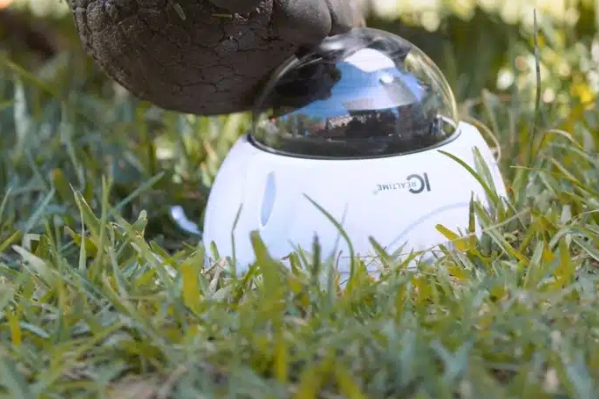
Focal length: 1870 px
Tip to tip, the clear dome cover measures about 9.6 centimeters.
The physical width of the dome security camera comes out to 13.5 centimeters.
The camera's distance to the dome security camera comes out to 88.9 centimeters.
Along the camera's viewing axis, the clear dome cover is 90.1 centimeters out.
